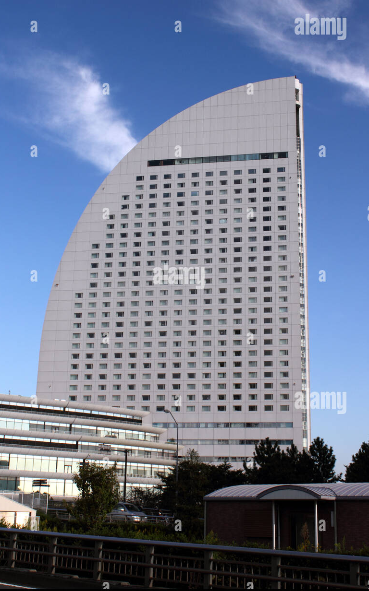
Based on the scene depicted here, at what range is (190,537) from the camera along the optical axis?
21833mm

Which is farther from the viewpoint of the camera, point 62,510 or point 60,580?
point 62,510

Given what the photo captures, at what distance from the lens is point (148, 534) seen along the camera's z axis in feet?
67.3

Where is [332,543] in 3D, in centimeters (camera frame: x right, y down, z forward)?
(660, 1109, 2870)

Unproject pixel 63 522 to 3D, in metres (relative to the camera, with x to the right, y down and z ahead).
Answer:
(-6.68, 12.51, 35.25)

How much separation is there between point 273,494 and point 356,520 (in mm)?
4060

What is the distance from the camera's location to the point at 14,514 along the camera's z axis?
33.7 meters

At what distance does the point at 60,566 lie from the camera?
14.9 meters

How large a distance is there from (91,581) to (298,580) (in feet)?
16.1

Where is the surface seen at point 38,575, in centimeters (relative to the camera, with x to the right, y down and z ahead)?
(-332, 638, 1451)

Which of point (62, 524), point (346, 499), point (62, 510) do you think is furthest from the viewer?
point (62, 510)

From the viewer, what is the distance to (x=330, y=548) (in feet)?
92.3

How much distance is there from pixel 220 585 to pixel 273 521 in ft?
64.0

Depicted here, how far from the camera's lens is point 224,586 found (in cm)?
1187

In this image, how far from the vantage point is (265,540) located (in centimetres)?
3036

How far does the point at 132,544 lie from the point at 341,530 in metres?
15.8

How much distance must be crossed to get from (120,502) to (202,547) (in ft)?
166

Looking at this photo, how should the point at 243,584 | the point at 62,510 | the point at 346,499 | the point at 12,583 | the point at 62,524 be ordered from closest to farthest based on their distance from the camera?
the point at 243,584
the point at 12,583
the point at 346,499
the point at 62,524
the point at 62,510

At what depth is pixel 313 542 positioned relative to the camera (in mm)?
29415

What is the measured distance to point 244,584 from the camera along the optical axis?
40.3 ft

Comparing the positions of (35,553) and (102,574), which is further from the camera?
(35,553)

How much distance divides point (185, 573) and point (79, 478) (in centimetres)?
2605
